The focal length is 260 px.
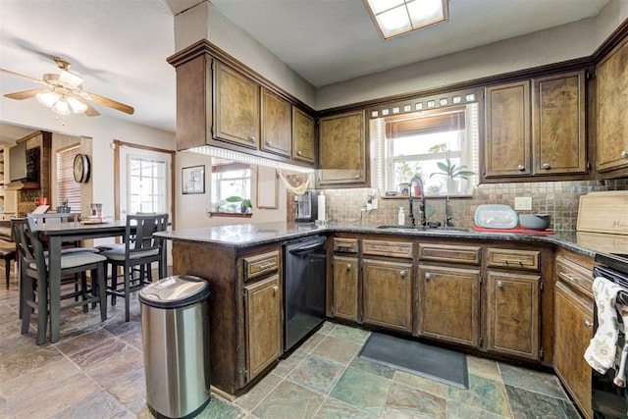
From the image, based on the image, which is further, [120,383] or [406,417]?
[120,383]

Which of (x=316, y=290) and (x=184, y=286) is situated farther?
(x=316, y=290)

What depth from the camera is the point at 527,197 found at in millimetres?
2316

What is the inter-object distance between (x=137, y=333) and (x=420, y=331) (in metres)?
2.48

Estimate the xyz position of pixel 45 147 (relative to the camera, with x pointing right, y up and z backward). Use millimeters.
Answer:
(-5004, 1153, -4895)

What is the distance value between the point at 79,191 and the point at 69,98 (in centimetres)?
230

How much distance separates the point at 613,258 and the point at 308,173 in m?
2.60

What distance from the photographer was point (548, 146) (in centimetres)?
209

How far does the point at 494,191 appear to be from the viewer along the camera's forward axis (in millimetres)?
2434

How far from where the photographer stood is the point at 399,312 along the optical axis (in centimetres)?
220

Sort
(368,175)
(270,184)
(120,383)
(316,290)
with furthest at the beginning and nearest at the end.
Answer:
1. (270,184)
2. (368,175)
3. (316,290)
4. (120,383)

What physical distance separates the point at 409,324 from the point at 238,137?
6.80ft

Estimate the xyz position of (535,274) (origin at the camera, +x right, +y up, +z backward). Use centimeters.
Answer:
(152, -44, -180)

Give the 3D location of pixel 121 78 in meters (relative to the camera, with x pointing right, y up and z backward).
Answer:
(-2.16, 1.47, -2.94)

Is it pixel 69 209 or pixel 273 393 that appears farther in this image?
pixel 69 209

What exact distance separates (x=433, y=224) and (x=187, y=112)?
2.36 m

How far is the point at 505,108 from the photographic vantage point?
7.27 ft

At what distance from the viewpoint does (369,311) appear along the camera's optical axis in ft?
7.64

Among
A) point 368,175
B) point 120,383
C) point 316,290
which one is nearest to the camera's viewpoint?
point 120,383

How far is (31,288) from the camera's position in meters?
2.41

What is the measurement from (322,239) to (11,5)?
285cm

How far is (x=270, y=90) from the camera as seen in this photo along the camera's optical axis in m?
2.46

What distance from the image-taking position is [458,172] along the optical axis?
2533mm
